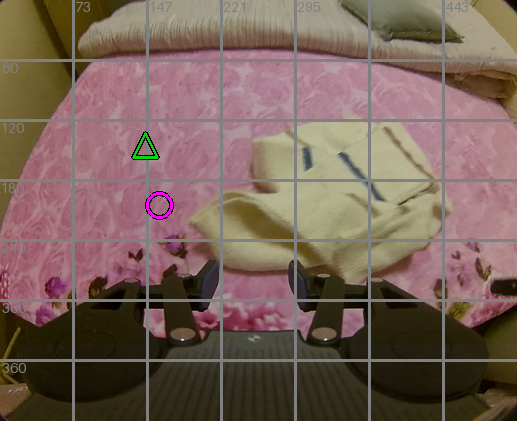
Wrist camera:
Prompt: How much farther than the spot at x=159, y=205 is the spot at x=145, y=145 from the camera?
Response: 66 millimetres

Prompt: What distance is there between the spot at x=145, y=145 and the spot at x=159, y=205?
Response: 164 millimetres

